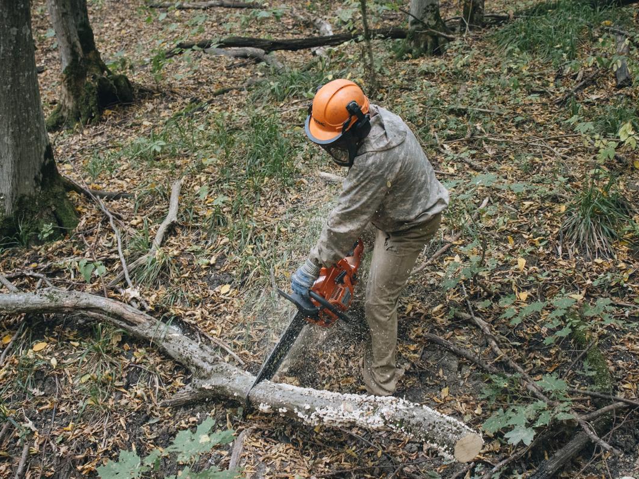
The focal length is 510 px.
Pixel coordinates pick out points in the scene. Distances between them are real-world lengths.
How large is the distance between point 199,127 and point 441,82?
3252mm

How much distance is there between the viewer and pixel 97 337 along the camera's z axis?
401cm

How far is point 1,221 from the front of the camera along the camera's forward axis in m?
4.84

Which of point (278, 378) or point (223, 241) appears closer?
point (278, 378)

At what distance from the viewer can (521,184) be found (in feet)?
14.5

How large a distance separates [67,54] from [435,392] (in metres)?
6.81

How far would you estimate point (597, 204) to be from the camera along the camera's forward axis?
4303mm

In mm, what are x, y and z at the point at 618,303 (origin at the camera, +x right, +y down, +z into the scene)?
(2182, 466, 3753)

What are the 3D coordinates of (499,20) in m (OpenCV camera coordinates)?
(2.99, -3.63, 8.50)

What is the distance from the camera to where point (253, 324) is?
4142 mm

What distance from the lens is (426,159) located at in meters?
3.20

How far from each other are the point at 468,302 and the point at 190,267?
7.96ft

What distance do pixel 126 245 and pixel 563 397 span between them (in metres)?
3.85

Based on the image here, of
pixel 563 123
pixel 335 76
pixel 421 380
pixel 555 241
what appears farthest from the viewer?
pixel 335 76

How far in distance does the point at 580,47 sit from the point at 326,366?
5.89m

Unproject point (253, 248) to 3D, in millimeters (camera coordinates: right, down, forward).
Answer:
(-611, 80, 4708)

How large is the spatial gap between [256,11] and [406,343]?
5309mm

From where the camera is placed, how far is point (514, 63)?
692 centimetres

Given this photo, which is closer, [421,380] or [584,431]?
[584,431]

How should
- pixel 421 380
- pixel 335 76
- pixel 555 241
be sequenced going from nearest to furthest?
pixel 421 380 → pixel 555 241 → pixel 335 76

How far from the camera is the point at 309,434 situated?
3.37 metres

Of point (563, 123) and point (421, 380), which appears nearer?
point (421, 380)

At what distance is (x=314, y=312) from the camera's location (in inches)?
126
